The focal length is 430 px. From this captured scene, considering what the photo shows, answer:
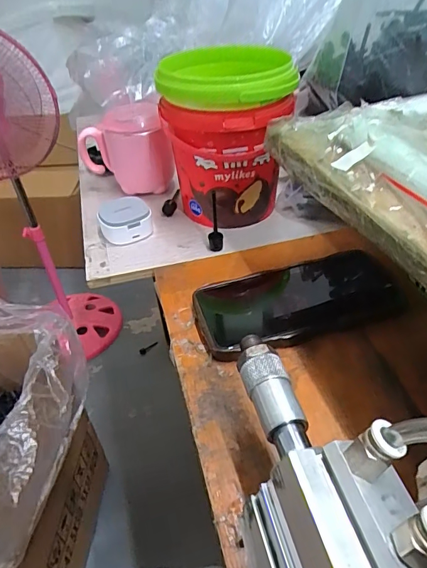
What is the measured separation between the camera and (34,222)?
1136mm

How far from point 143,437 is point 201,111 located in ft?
2.983

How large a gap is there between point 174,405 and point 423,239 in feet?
3.342

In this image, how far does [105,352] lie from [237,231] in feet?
3.072

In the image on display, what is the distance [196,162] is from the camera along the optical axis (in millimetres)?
421

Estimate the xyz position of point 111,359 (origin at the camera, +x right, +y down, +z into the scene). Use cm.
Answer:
(-30.1, 22.3, 127.5)

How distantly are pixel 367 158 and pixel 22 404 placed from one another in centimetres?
56.0

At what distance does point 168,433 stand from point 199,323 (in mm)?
836

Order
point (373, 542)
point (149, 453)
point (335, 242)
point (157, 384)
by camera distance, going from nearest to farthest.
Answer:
point (373, 542) → point (335, 242) → point (149, 453) → point (157, 384)

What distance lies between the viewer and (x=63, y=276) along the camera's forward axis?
5.396 ft

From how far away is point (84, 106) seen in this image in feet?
2.301

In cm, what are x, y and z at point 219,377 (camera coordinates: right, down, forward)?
(0.4, 6.9, 31.5)

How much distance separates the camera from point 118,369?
124.3 centimetres

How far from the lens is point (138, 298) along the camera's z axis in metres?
1.394

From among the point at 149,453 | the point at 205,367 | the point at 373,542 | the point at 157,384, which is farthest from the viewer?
the point at 157,384

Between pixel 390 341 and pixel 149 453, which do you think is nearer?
pixel 390 341

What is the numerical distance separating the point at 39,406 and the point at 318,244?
0.460 meters

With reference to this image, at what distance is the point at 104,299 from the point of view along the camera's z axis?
4.611 feet

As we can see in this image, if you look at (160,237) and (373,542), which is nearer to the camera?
(373,542)

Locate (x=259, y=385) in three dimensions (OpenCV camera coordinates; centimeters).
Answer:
(2.3, 5.2, 22.1)

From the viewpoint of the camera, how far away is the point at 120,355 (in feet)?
4.186

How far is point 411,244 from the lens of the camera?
0.662 feet

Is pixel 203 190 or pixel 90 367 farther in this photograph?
pixel 90 367
